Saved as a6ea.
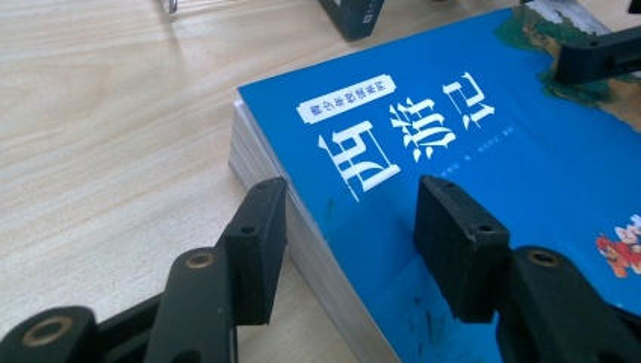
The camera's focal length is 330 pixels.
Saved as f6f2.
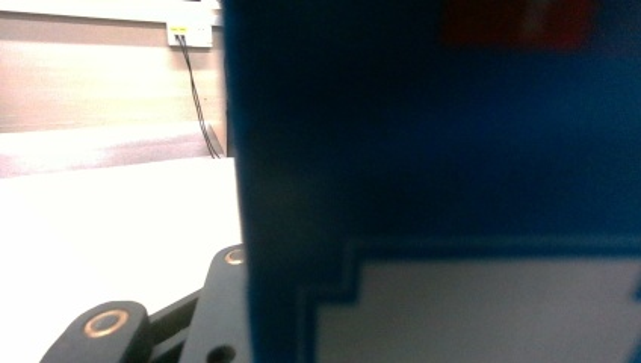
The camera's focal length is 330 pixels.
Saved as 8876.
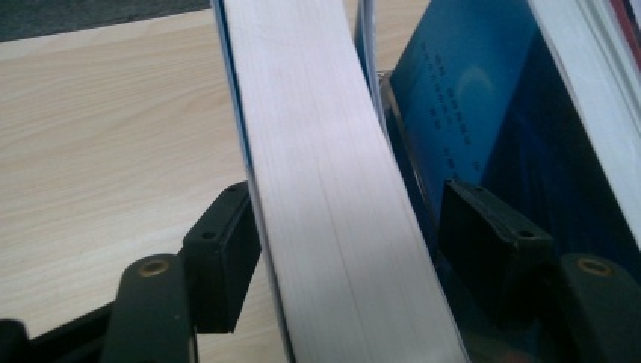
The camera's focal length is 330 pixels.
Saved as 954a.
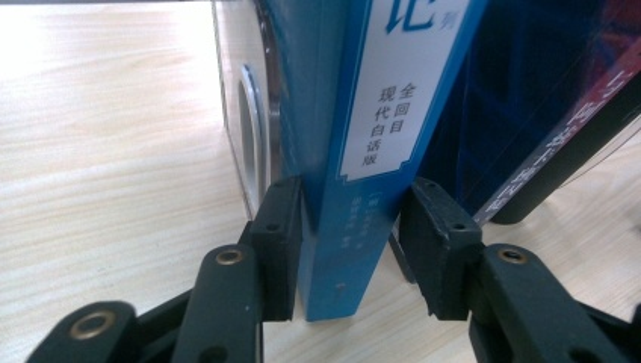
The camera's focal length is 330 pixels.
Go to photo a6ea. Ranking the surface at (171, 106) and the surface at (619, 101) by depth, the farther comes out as the surface at (619, 101).
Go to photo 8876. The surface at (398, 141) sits 8 inches from the camera.
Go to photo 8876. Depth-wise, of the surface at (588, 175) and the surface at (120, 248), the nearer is the surface at (588, 175).
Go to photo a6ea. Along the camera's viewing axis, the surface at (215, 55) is 6 inches out.
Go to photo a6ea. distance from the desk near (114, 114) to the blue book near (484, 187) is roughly 6 inches
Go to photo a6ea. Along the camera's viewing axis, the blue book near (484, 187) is 4 inches out.
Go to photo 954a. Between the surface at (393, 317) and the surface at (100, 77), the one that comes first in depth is the surface at (393, 317).
